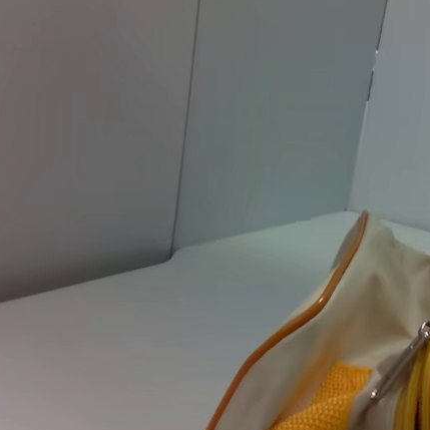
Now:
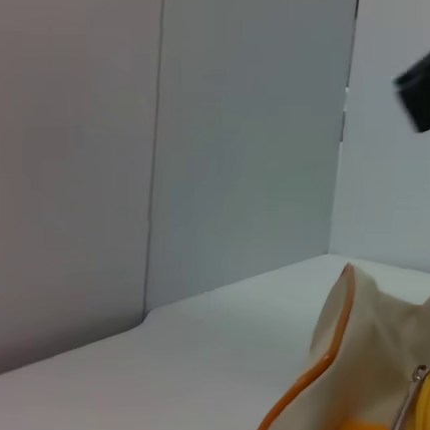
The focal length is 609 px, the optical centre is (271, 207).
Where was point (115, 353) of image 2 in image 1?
[146, 283]
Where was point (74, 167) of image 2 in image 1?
[115, 106]
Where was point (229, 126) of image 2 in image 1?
[260, 78]
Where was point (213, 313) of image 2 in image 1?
[237, 256]
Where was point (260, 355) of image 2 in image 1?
[280, 295]
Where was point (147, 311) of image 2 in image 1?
[175, 249]
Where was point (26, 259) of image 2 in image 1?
[68, 189]
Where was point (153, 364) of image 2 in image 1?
[181, 295]
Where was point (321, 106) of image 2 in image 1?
[350, 64]
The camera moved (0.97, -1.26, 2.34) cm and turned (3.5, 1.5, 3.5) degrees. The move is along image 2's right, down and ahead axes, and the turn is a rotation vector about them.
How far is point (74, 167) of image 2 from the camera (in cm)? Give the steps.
Match in image 1: (115, 106)
Lens distortion: small
Corrected for the turn = (115, 106) rotated by (-3.5, -1.5, -3.5) degrees = (94, 153)
Parallax in x = 94 - 74 = 20 px
Pixels from centre = 94 - 271 = -177 px
Depth = (focal length * move right - pixels from centre * move ahead) / parallax = (609 * 0.97 - (-177) * 2.34) / 20 = (590.73 - (-414.18)) / 20 = 1004.91 / 20 = 50.2 cm
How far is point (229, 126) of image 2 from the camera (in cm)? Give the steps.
Match in image 1: (260, 78)
Lens distortion: small
Corrected for the turn = (260, 78) rotated by (-3.5, -1.5, -3.5) degrees = (238, 118)
Parallax in x = 238 - 229 = 9 px, too small to triangulate
Estimated depth ~ 66.6 cm
